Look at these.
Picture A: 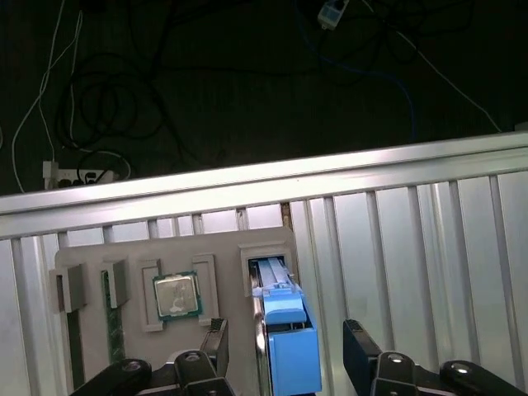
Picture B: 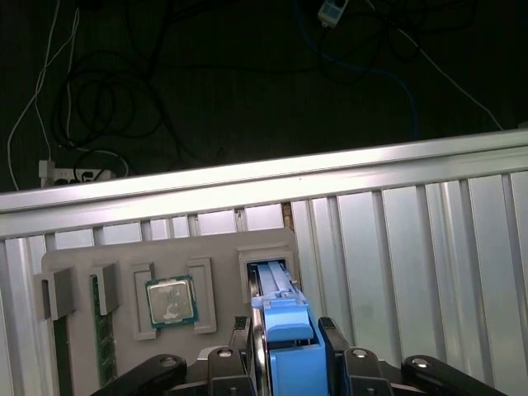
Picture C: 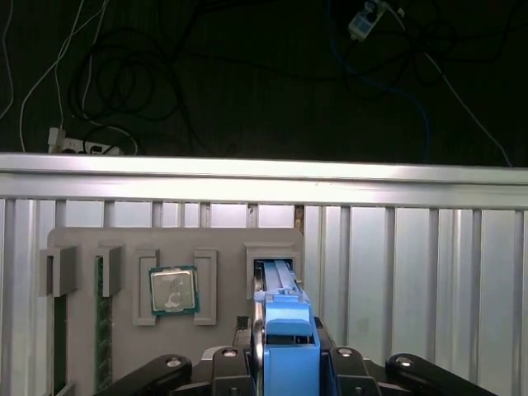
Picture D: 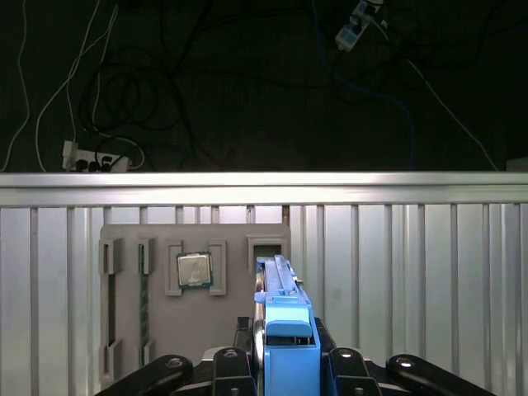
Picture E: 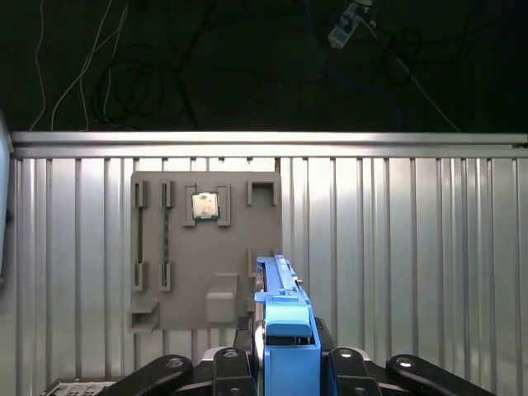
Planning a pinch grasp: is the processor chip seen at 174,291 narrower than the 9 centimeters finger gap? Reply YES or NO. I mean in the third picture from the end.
YES
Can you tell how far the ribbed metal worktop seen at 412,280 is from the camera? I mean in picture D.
Seen from the camera, the ribbed metal worktop seen at 412,280 lies at a depth of 38.0 centimeters.
